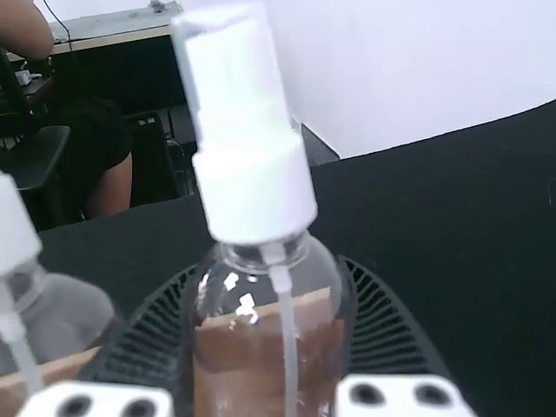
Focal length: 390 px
Q1. distance from camera to pixel [292, 234]? Round it. Use a full sentence.
A1. From the look of it, pixel [292, 234] is 0.09 meters from the camera.

Q2. So how far away from us is pixel [253, 327] in this picture? Round it. Tell me briefly.
A2. Measured from the camera, pixel [253, 327] is 0.09 meters away.

Q3. How much distance separates the camera from pixel [455, 142]? Round it. Use a full sentence.
A3. From the viewpoint of this photo, pixel [455, 142] is 0.31 meters away.

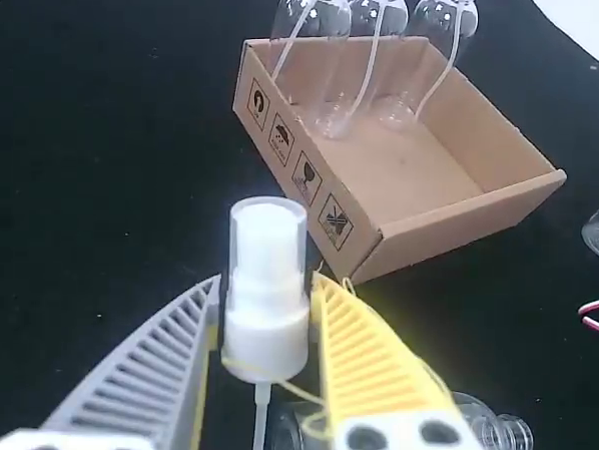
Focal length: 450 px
Q4. distance from camera to pixel [217, 216]? Round it. Use a full sentence.
A4. From the look of it, pixel [217, 216] is 0.27 meters from the camera.

Q5. So how far away from us is pixel [501, 102] in this picture? Round it. Tell me briefly.
A5. Measured from the camera, pixel [501, 102] is 0.45 meters away.

Q6. How much distance separates the camera from pixel [389, 165]? Round it. Use a full sentence.
A6. From the viewpoint of this photo, pixel [389, 165] is 0.34 meters away.

